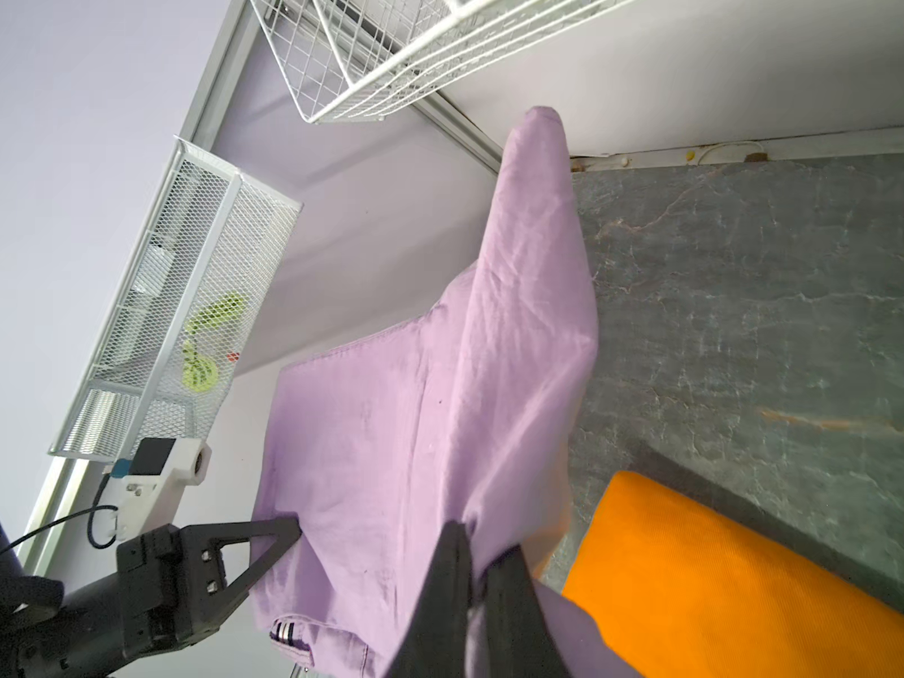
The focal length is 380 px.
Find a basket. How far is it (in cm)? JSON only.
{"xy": [218, 229], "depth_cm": 33.0}
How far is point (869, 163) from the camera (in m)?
0.272
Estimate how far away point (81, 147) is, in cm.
37.9
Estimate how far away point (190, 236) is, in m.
0.408
